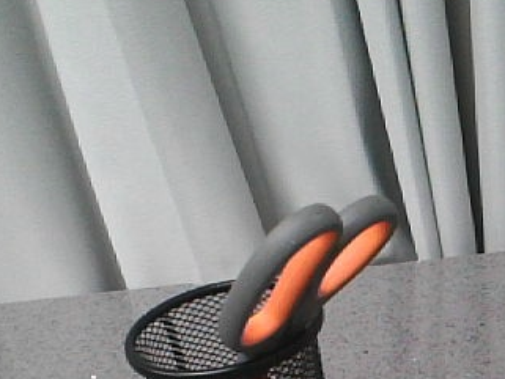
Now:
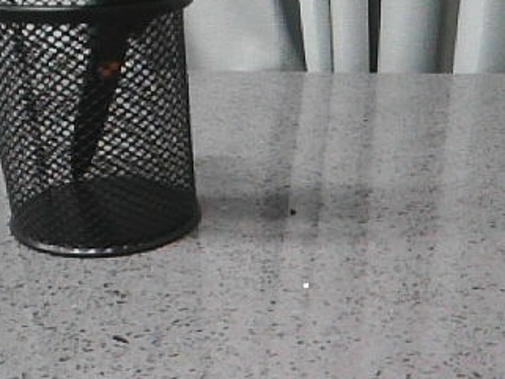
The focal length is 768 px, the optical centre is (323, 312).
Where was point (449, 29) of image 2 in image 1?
out of view
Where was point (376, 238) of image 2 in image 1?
out of view
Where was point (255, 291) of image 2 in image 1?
out of view
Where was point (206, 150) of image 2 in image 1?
out of view
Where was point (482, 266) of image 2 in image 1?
out of view
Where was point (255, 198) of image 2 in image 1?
out of view
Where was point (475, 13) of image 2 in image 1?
out of view
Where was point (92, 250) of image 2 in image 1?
out of view
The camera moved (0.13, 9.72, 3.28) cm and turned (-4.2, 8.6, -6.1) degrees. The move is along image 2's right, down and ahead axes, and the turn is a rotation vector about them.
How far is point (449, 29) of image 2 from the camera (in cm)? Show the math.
Same point in image 1: out of view, so can't triangulate
Depth ≈ 59.2 cm
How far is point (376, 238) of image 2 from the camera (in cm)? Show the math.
Same point in image 1: out of view, so can't triangulate
Depth ≈ 33.6 cm
